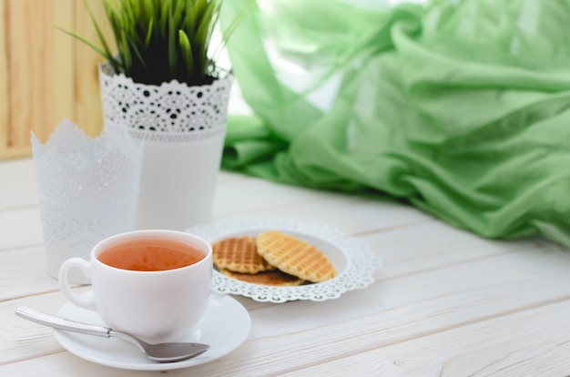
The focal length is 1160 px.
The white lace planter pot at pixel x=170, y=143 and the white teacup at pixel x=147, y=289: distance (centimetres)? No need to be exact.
27 centimetres
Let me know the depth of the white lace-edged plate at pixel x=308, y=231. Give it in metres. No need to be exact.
1.12 metres
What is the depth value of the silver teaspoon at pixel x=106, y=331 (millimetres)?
861 millimetres
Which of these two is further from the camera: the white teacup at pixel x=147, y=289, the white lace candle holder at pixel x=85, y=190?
the white lace candle holder
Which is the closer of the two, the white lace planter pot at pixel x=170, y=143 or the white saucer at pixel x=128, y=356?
the white saucer
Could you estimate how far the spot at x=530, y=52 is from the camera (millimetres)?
1237 millimetres
